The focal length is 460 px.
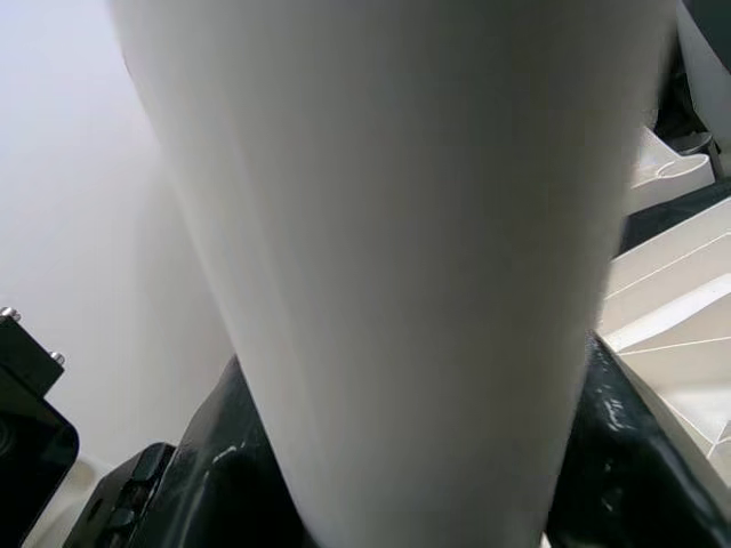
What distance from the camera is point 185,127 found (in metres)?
0.051

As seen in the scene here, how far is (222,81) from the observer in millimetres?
46

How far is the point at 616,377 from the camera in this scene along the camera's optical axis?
2.72 inches

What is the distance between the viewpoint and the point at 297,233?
2.05 inches

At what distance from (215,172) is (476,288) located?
3.3 cm

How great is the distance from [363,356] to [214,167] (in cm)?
2.9

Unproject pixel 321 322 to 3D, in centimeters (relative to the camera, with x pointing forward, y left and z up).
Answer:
(5.7, 0.6, -0.7)

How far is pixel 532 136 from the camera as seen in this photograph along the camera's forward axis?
50 millimetres

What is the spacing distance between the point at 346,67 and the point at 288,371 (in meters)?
0.038

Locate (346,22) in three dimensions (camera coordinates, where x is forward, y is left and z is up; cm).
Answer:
(4.2, 0.2, 2.3)

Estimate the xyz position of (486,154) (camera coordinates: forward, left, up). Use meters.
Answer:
(0.049, -0.013, 0.012)

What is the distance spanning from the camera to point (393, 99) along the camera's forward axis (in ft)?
0.150

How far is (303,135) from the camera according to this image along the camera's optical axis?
0.155ft

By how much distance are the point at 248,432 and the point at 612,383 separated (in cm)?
5.3

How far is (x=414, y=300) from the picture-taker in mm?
55

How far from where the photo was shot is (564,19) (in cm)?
4.5
